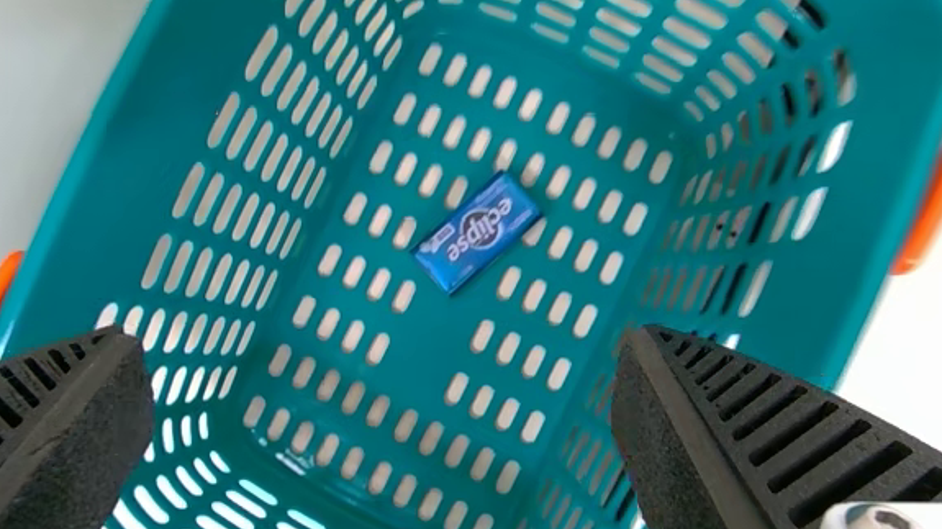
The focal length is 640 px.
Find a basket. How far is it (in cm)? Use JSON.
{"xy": [379, 495], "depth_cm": 40.7}
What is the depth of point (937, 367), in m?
0.254
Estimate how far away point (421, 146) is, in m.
0.416
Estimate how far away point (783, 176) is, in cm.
27.8
